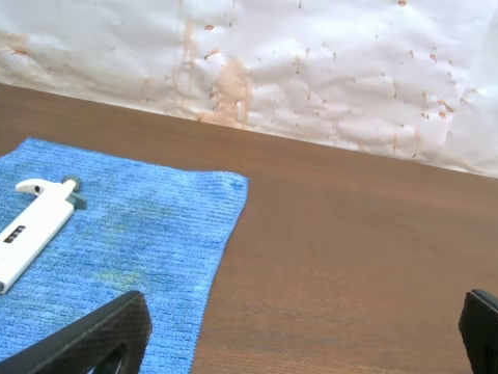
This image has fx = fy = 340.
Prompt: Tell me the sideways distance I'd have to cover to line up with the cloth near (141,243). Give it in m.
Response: Left: 0.164 m.

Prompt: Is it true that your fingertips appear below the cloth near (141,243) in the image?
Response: Yes.

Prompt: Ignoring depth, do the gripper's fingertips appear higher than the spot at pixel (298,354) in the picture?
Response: Yes.

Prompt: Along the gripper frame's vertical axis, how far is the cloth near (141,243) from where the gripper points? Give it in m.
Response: Down: 0.119 m.

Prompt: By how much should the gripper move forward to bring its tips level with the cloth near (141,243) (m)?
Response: Roughly 0.187 m.

